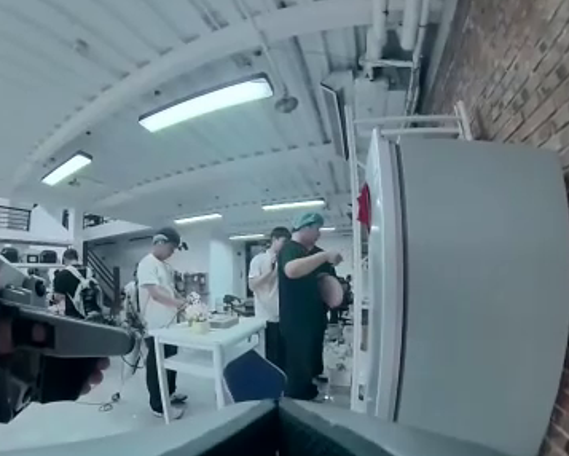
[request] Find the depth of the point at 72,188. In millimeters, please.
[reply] 3328 millimeters
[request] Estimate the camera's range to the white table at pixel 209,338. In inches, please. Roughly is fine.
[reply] 50 inches
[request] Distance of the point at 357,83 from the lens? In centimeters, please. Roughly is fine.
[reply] 172 centimeters
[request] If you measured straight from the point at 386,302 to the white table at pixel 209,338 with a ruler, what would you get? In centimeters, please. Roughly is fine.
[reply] 111 centimeters
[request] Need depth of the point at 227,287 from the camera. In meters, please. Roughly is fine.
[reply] 3.96 meters
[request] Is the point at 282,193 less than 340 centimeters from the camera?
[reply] no
